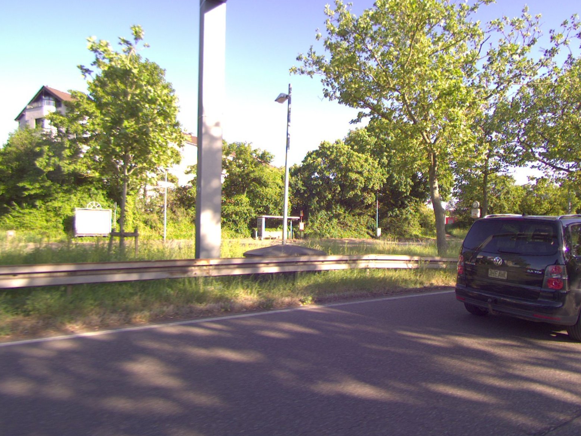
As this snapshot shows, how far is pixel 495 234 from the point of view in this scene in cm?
441

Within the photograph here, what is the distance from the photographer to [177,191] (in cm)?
3733

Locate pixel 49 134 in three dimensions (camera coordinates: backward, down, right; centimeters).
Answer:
(-3635, -775, -2328)

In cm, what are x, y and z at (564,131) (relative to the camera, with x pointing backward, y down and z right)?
(-1738, -401, 1321)

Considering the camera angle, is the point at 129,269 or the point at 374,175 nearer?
the point at 129,269

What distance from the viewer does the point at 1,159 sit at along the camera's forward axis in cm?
3257

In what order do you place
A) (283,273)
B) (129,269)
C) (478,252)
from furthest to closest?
(283,273)
(129,269)
(478,252)

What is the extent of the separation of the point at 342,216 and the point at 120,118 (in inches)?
1448

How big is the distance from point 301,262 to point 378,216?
40022mm

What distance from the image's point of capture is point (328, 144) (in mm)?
41040

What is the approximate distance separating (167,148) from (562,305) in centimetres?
894

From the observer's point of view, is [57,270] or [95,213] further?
[95,213]

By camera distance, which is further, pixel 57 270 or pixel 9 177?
pixel 9 177

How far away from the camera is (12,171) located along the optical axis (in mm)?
33363

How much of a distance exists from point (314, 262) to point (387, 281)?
1699mm

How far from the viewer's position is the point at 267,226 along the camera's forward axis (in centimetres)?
3975

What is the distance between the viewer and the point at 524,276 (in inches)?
168

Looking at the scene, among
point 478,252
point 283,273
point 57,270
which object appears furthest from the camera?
point 283,273

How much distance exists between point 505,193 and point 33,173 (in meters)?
59.0

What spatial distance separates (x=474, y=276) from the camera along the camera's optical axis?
179 inches

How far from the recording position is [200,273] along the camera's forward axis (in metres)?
6.63

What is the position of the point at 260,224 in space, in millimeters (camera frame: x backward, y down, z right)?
(-36903, 644, -2926)

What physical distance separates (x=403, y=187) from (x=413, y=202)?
4341mm
